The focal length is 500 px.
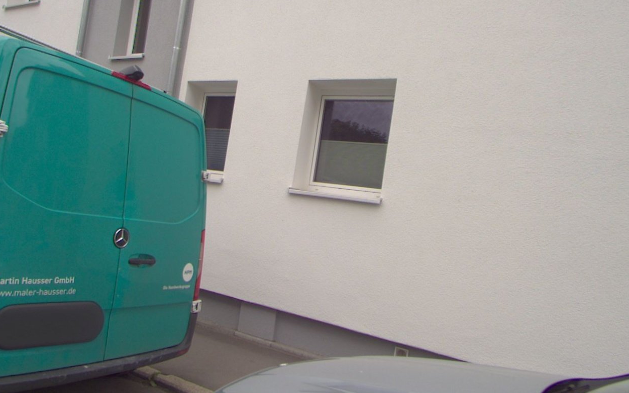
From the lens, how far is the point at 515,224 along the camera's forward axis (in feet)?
15.3

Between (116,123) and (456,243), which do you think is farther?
(456,243)

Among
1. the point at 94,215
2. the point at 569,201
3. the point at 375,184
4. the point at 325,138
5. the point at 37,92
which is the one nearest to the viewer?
the point at 37,92

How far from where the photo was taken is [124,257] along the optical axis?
3.21 meters

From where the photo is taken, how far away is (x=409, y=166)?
5.19 metres

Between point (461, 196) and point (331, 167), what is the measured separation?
5.54ft

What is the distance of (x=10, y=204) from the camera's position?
2567mm

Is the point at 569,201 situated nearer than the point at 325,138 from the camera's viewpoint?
Yes

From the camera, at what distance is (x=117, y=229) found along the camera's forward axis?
3.13 metres

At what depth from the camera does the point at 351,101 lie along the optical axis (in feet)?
19.6

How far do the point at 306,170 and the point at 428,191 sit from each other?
5.22ft

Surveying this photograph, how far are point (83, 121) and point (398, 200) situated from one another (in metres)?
3.21

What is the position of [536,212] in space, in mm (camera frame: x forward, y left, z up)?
(4592, -1989, -144)

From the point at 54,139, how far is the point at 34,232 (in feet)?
1.70

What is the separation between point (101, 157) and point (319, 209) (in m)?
2.94

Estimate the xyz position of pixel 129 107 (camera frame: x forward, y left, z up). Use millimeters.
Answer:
(3238, 1214, 560)

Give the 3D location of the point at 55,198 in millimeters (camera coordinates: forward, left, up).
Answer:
(2778, 1484, -8)

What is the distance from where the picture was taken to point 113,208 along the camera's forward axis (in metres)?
3.12

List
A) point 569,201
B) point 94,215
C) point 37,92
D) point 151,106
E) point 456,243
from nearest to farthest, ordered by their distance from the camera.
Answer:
1. point 37,92
2. point 94,215
3. point 151,106
4. point 569,201
5. point 456,243

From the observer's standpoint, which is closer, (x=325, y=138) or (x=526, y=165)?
(x=526, y=165)

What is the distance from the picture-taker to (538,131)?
469 cm

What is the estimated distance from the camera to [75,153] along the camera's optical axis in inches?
114

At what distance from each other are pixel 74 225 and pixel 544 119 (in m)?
4.03
